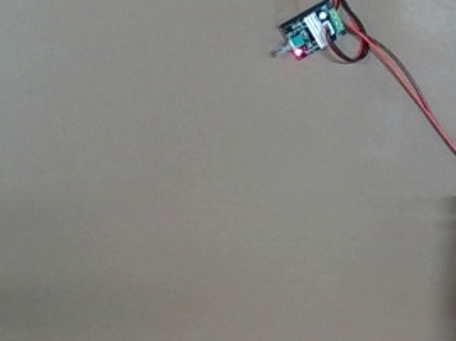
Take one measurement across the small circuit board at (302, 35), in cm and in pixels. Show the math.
Real size: about 6.3 cm
Endpoints: (274, 51), (338, 17)
Apparent size = sqrt((338 - 274)^2 + (51 - 17)^2) = 72 px
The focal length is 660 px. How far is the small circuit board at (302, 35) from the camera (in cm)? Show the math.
Depth = focal length * real size / apparent size = 660 * 6.3 / 72 = 57.8 cm
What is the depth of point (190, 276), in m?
0.60
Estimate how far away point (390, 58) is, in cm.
58.9
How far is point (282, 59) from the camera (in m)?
0.58
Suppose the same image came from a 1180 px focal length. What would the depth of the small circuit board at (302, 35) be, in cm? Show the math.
Depth = focal length * real size / apparent size = 1180 * 6.3 / 72 = 103.2 cm
